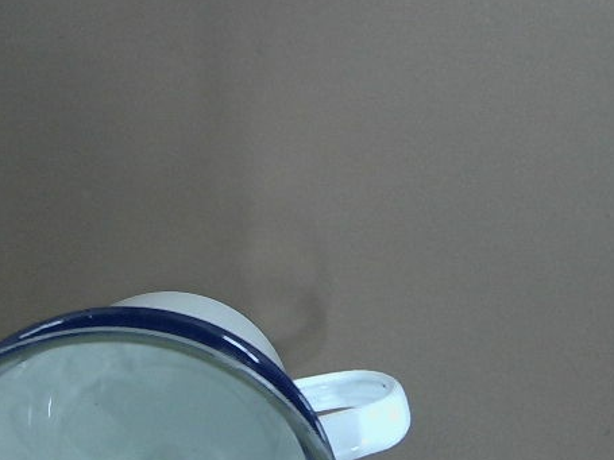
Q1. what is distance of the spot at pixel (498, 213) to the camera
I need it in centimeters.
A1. ~26.3 cm

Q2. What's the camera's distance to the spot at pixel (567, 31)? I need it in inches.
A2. ~10.4 in

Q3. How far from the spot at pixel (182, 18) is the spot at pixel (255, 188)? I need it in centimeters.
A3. ~7.5 cm

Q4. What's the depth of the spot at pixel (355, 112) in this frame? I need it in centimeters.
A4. ~25.6 cm

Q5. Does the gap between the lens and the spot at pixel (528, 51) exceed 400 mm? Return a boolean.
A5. False

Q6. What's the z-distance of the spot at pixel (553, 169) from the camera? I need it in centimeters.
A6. ~26.5 cm

